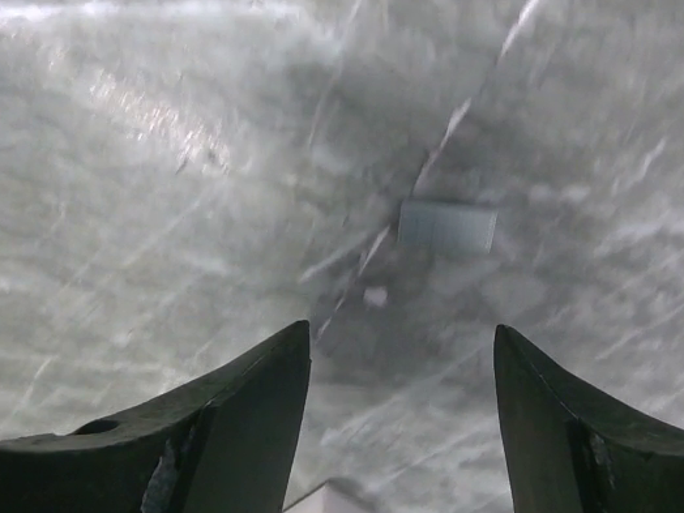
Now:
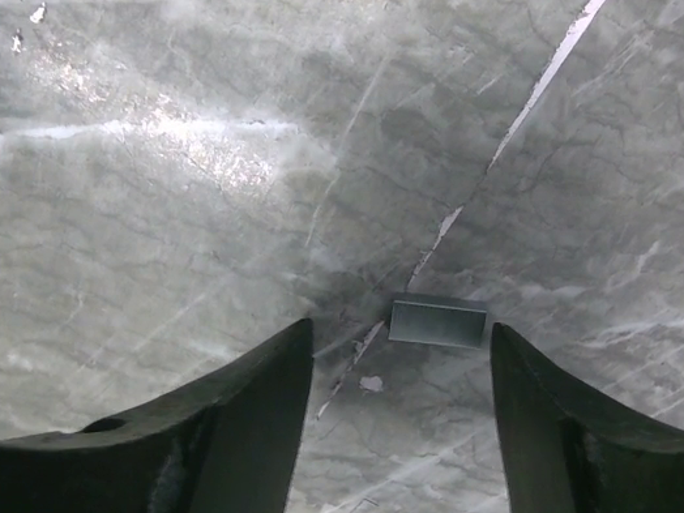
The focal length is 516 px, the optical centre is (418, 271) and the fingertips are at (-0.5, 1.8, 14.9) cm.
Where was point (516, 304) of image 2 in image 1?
[523, 207]
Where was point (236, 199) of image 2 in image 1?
[233, 92]
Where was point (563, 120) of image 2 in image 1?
[574, 6]
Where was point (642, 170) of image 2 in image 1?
[651, 62]
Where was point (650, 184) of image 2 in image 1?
[659, 77]
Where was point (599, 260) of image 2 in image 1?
[607, 159]
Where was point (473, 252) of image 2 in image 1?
[481, 151]
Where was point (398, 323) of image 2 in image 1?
[405, 232]
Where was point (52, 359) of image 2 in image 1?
[33, 278]
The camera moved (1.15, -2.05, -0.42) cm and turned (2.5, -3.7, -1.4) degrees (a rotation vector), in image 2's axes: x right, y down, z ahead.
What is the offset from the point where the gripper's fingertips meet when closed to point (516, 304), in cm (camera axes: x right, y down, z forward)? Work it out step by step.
In image 1: (523, 207)
Lens distortion: small
Corrected for the turn = (523, 207) rotated by (-2.5, 3.7, 1.4) degrees = (559, 232)
Parallax in y = 232 - 304 = -72 px
Pixels from centre = 232 - 271 = -39 px
Depth = (focal length × move down - pixels from centre × move ahead) / parallax = (516 × (-2.05) - (-39) × (-0.42)) / (-72) = (-1057.8 - 16.38) / (-72) = -1074.18 / (-72) = 14.9 cm
Right of the camera = (x - centre x) × depth / focal length = (516 - 418) × 14.9 / 516 = 2.8 cm
Down from the camera = (y - centre y) × depth / focal length = (304 - 271) × 14.9 / 516 = 1.0 cm
Offset = (right, down, depth) - fingertips = (2.8, 1.0, 14.9) - (-0.5, 1.8, 14.9) = (3.3, -0.8, 0.0) cm
Between the fingers? maybe
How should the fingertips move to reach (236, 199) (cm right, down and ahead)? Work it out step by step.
In image 1: (233, 92)
Lens distortion: small
Corrected for the turn = (233, 92) rotated by (-2.5, 3.7, 1.4) degrees = (276, 116)
Parallax in y = 116 - 199 = -83 px
Pixels from centre = 116 - 271 = -155 px
Depth = (focal length × move down - pixels from centre × move ahead) / parallax = (516 × (-2.05) - (-155) × (-0.42)) / (-83) = (-1057.8 - 65.1) / (-83) = -1122.9 / (-83) = 13.5 cm
Right of the camera = (x - centre x) × depth / focal length = (236 - 418) × 13.5 / 516 = -4.8 cm
Down from the camera = (y - centre y) × depth / focal length = (199 - 271) × 13.5 / 516 = -1.9 cm
Offset = (right, down, depth) - fingertips = (-4.8, -1.9, 13.5) - (-0.5, 1.8, 14.9) = (-4.3, -3.7, -1.4) cm
Between the fingers? no
